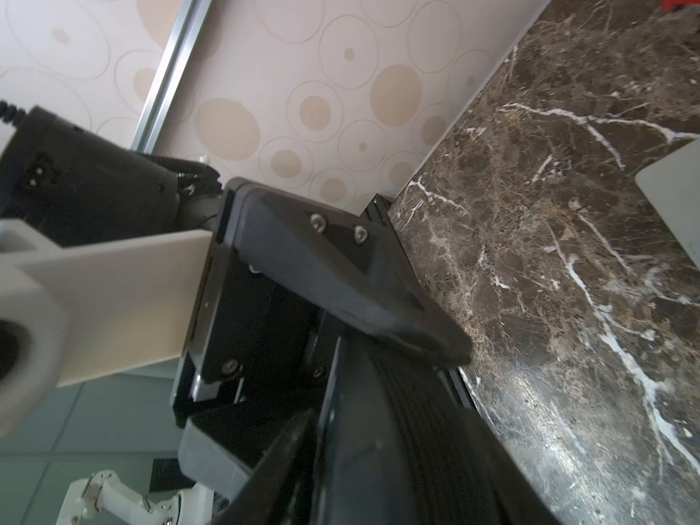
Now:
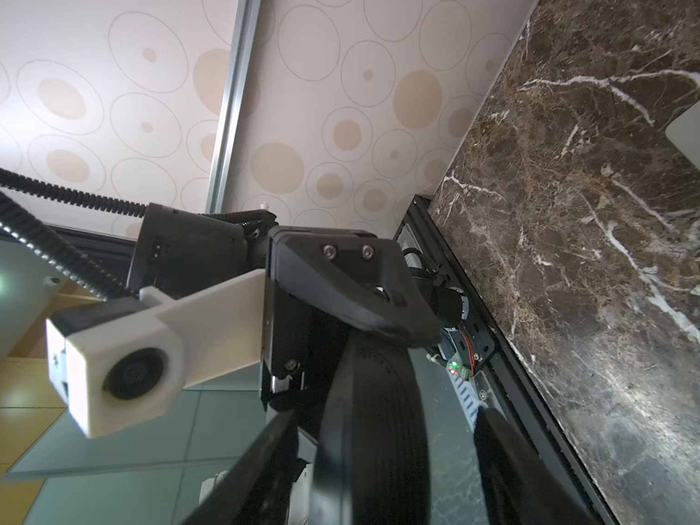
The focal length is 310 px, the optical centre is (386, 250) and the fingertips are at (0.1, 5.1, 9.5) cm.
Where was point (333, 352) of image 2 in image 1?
[287, 361]
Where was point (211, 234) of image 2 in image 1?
[130, 173]
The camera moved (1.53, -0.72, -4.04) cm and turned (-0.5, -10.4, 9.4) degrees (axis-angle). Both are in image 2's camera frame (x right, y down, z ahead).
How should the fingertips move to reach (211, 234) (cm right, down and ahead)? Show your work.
In image 1: (130, 173)
Lens distortion: small, but non-square pixels can throw off triangulation
Estimated depth ~ 20.6 cm
Right of the camera = (x - centre x) * depth / focal length = (211 - 386) * 20.6 / 310 = -11.6 cm
Down from the camera = (y - centre y) * depth / focal length = (234 - 250) * 20.6 / 310 = -1.1 cm
From the fingertips = (right, down, depth) - fingertips = (-11.6, -1.1, 20.6) - (0.1, 5.1, 9.5) = (-11.7, -6.2, 11.1) cm
Between the fingers? no
